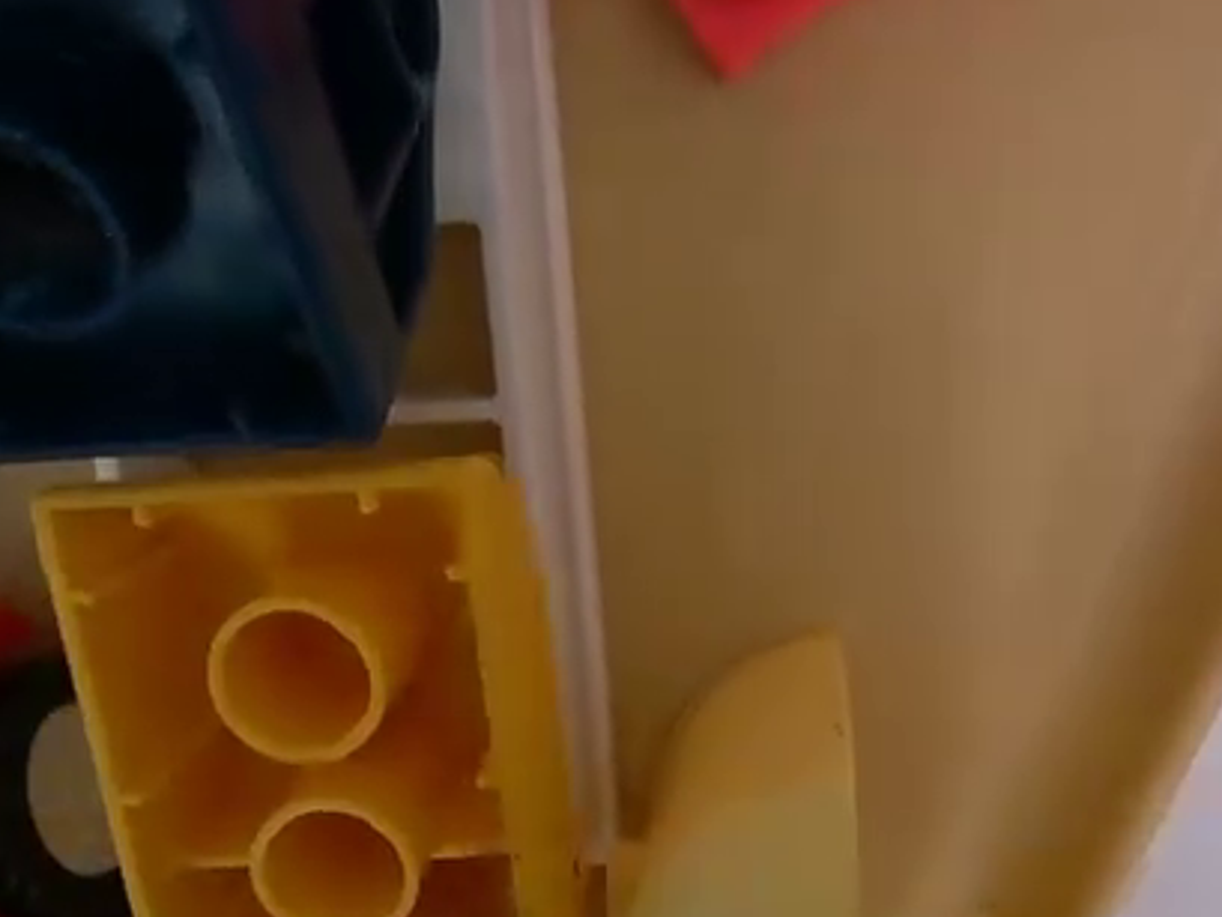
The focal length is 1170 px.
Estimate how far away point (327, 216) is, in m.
0.065
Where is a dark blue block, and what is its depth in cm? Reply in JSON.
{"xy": [91, 123], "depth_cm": 5.8}
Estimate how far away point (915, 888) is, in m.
0.125
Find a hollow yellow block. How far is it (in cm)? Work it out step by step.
Position in the image: (309, 655)
Edges: (122, 874), (572, 809)
Span in the image = √((572 - 122)² + (874 - 809)²) = 455 px
Actual span ≈ 3.4 cm
Distance from the camera = focal length · actual span / span in the image = 1170 · 3.4 / 455 = 8.7 cm
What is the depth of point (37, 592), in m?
0.121
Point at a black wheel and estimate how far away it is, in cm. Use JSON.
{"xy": [64, 903], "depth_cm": 10.7}
